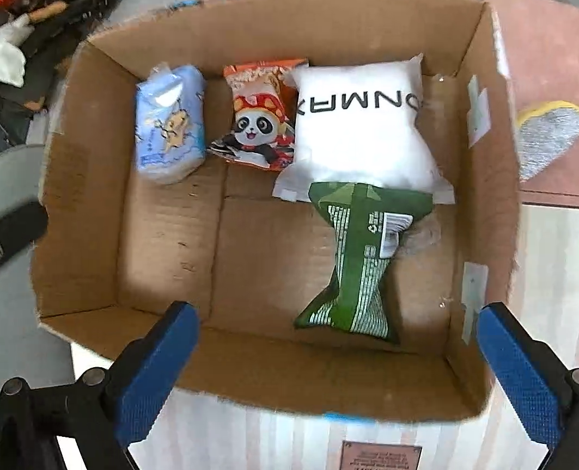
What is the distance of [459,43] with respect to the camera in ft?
0.636

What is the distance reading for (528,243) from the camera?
0.236m

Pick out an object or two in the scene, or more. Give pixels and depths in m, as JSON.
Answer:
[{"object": "orange panda snack bag", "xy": [261, 122], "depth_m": 0.253}, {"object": "blue cartoon pack", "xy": [171, 125], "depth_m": 0.279}, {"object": "green pack", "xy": [359, 264], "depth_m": 0.208}, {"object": "open cardboard box", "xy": [489, 177], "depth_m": 0.176}, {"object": "white pillow pack", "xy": [364, 128], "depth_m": 0.209}, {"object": "silver-yellow scrubber", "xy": [549, 130], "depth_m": 0.206}]

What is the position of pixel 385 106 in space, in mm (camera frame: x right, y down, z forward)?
(62, -85, 202)

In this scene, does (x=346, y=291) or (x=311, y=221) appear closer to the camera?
(x=346, y=291)

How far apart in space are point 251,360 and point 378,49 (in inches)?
10.07

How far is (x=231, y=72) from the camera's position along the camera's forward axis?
27.6 cm

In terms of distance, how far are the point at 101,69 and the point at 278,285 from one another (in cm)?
26.6

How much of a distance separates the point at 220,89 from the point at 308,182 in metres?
0.142

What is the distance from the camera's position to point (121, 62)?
271 mm

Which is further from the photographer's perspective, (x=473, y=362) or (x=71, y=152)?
(x=71, y=152)

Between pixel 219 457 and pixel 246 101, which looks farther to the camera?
pixel 219 457

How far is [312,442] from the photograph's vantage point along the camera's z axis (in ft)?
0.918

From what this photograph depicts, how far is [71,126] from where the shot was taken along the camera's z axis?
0.807 ft

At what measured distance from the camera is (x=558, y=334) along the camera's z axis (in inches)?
8.85

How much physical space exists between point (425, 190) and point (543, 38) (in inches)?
9.45

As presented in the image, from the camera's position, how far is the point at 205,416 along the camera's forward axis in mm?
307

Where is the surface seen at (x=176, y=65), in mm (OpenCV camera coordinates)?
(-113, -158, 279)
